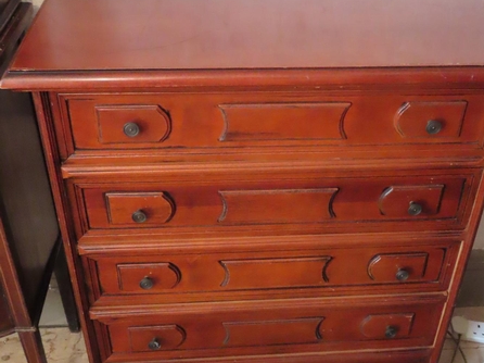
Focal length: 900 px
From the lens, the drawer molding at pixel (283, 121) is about 139 centimeters away.
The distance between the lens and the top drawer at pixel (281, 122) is 139 centimeters.
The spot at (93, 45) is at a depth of 137 centimeters.
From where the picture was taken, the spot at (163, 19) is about 145 centimeters away.
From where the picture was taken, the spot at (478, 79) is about 135 centimeters away.
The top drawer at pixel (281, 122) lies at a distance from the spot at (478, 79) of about 30 centimeters.
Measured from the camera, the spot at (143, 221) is 146 centimeters away.
